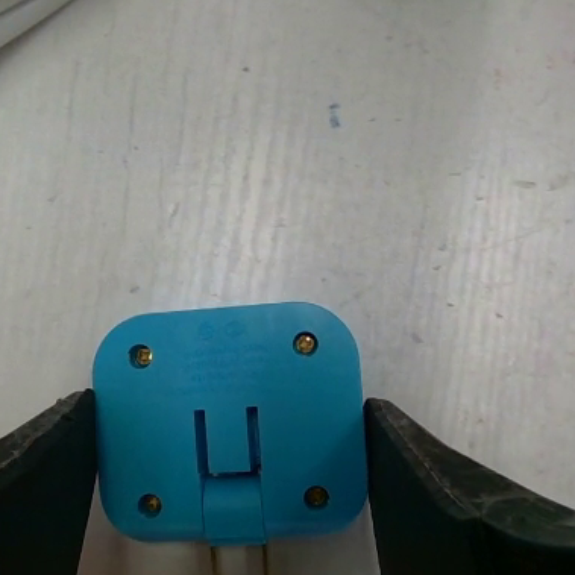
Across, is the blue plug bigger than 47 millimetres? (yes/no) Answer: Yes.
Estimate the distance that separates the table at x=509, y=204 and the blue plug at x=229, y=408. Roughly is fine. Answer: 93 millimetres.
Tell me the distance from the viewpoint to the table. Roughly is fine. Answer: 159 millimetres.
